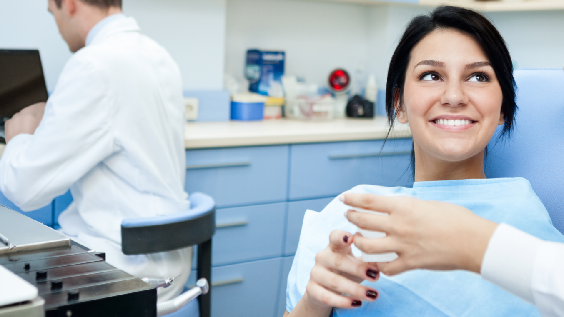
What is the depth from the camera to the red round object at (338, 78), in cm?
331.2
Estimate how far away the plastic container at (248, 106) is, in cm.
289.6
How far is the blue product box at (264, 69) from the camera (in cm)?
308.8
